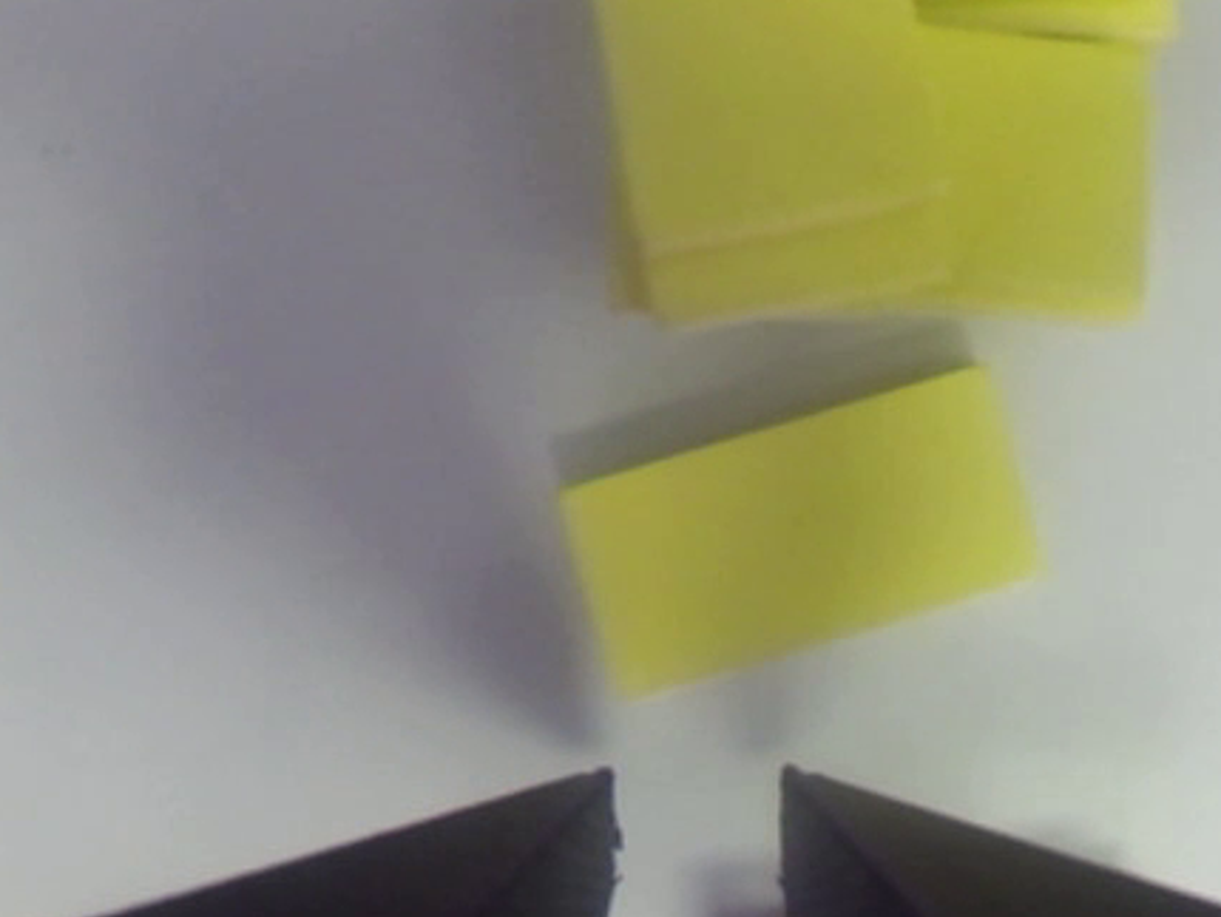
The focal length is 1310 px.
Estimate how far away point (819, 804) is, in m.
0.11
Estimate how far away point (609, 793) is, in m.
0.12
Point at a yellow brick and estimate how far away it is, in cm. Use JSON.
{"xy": [833, 520], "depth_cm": 11.9}
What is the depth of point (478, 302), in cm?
12.4
